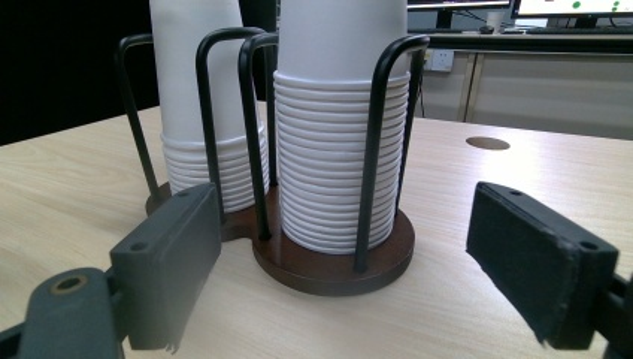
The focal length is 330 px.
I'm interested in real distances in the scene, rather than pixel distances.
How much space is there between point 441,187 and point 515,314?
142 mm

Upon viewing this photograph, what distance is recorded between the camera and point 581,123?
1373 mm

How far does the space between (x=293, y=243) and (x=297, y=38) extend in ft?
0.383

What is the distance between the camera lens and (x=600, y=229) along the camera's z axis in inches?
9.13

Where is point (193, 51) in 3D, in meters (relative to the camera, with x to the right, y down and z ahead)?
(-0.072, -0.076, 0.191)

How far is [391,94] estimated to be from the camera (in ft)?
0.520

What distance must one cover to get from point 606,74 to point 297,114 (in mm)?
1651

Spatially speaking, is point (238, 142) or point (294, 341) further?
point (238, 142)

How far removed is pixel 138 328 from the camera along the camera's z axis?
0.072 metres

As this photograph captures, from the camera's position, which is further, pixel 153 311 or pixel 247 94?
pixel 247 94

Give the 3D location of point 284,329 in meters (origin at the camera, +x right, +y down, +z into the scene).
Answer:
(-0.015, 0.073, 0.159)

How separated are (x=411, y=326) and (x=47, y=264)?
221 mm

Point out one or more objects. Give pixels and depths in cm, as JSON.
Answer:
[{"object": "cup holder", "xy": [329, 262], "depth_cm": 18.5}]

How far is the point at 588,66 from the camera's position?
50.37 inches

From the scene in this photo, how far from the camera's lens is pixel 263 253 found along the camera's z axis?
0.637 ft

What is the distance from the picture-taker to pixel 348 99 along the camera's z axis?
151 mm

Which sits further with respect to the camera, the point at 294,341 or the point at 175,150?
the point at 175,150

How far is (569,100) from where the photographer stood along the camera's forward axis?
1353 millimetres
